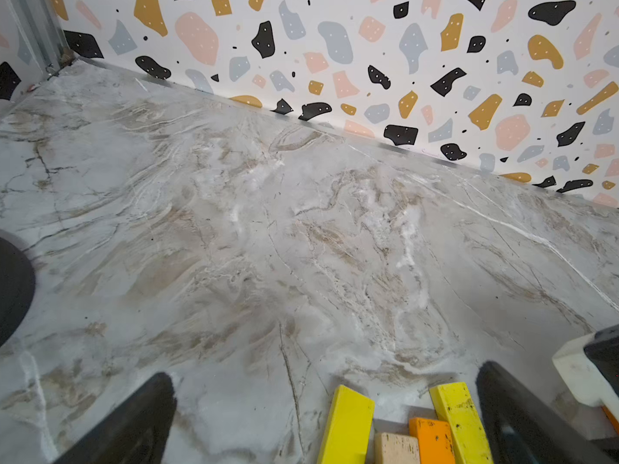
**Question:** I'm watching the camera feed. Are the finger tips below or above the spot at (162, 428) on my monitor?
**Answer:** The finger tips appear above the spot at (162, 428) in the photo.

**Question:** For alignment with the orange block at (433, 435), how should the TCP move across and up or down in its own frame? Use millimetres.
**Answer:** It's 91 millimetres right and 151 millimetres down.

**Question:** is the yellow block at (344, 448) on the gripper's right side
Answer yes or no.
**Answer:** Yes

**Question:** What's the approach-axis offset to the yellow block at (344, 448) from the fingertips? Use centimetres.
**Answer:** Estimated 5 centimetres.

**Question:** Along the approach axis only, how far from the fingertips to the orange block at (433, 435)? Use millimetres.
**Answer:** The orange block at (433, 435) is 67 millimetres ahead.

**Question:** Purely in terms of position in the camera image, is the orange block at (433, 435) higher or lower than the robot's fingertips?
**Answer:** The orange block at (433, 435) is lower in the camera image.

